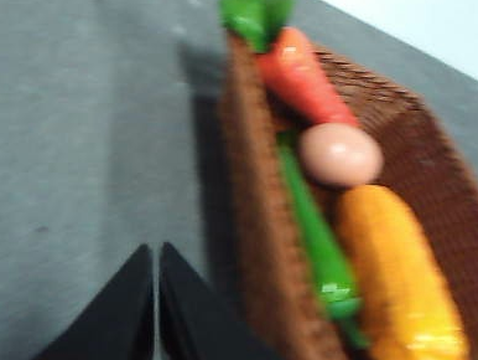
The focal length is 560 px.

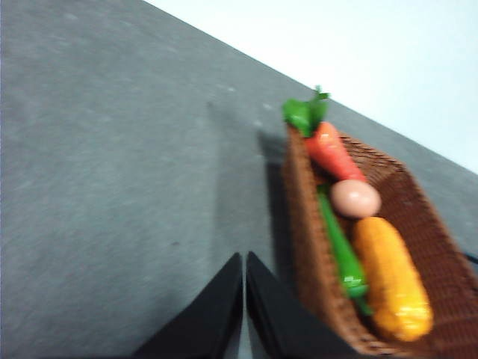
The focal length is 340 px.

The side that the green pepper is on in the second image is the right.
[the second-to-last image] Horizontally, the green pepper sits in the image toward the right.
